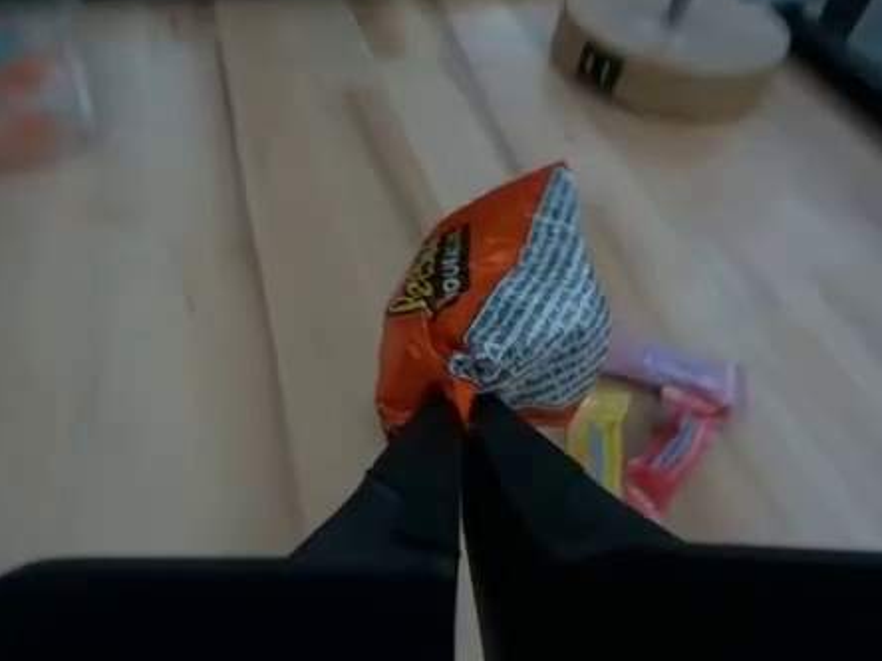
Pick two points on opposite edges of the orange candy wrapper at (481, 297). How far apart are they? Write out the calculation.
True size ≈ 3.8 cm
Endpoints: (389, 302), (600, 292)
Apparent size = √((600 − 389)² + (302 − 292)²) = 211 px
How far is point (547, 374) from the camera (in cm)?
10.8
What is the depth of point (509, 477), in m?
0.07
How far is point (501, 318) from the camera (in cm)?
10.5
